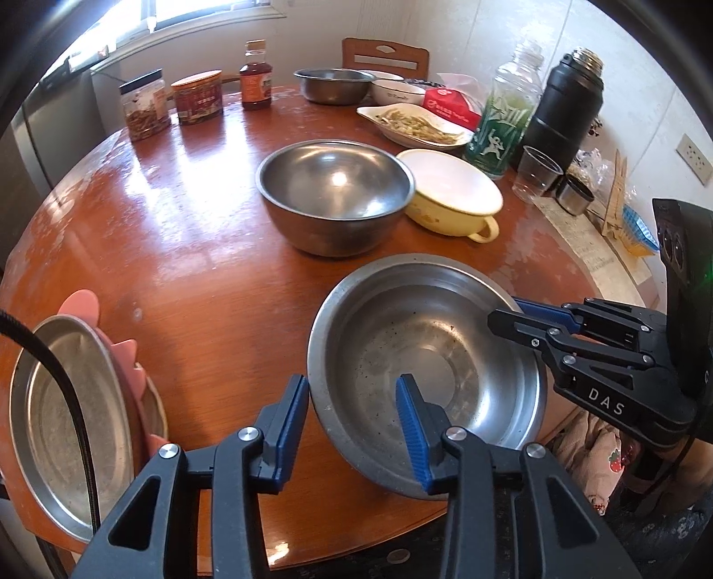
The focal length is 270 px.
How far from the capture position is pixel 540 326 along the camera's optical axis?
0.127 m

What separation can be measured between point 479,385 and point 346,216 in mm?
165

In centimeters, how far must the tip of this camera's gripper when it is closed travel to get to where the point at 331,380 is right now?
1.2

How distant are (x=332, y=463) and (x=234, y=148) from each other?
388mm

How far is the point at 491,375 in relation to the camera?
0.550 ft

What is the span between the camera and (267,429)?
82 millimetres

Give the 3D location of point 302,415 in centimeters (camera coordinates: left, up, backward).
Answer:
(2.0, -4.1, -10.2)

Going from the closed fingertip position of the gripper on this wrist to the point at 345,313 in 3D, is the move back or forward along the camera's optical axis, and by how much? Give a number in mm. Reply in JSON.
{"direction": "forward", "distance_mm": 24}

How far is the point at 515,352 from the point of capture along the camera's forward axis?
0.157 metres

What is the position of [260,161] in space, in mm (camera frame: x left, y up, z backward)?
(117, 187, -289)

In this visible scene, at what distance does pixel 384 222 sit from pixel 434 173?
15.7 centimetres

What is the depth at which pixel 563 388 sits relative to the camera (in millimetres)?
97

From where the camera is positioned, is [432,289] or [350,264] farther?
[350,264]

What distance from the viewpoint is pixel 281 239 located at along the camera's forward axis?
224 millimetres

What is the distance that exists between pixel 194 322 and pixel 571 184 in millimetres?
539

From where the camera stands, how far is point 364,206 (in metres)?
0.212

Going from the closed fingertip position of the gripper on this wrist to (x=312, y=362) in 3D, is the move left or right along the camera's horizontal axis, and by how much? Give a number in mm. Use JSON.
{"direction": "left", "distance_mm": 20}

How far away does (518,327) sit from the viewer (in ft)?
0.450

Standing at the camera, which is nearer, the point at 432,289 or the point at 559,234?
the point at 432,289

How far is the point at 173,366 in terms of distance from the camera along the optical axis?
0.514ft

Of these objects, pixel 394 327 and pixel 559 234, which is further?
pixel 559 234

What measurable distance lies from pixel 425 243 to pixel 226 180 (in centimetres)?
23.0

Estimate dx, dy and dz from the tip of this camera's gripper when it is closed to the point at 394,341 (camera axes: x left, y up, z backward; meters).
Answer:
(-0.027, 0.014, -0.050)

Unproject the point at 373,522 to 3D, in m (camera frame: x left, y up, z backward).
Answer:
(-0.011, -0.125, -0.126)

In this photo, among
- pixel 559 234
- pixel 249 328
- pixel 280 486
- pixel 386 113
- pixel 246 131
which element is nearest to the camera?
pixel 280 486

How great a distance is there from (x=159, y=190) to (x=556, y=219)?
0.559m

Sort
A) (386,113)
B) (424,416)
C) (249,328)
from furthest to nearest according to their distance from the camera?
(386,113) → (249,328) → (424,416)
